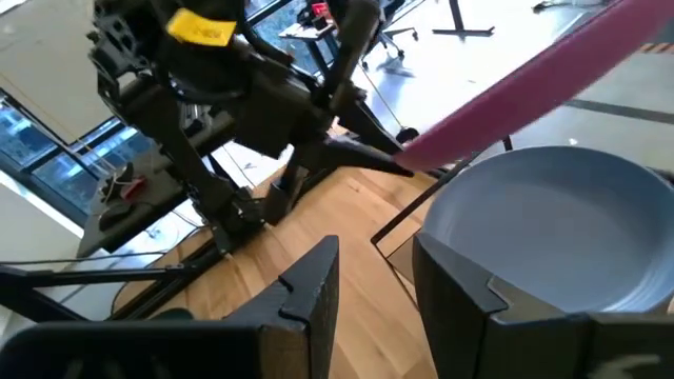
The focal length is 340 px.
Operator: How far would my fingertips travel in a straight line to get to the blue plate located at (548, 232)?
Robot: Approximately 27.3 cm.
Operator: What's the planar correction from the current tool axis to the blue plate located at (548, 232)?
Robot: Right by 17.9 cm; down by 9.2 cm.
